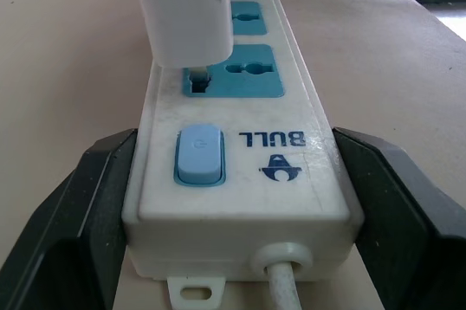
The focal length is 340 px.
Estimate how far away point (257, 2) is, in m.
0.17
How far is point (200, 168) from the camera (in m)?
0.09
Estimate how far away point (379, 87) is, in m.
0.16
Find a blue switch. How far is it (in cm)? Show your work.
Position in the image: (198, 159)
Opposite edges: (177, 155), (223, 155)
Size in the image = 223 - 177 = 46 px
Real size ~ 1.2 cm
Distance from the camera = focal length * real size / size in the image = 340 * 1.2 / 46 = 8.9 cm
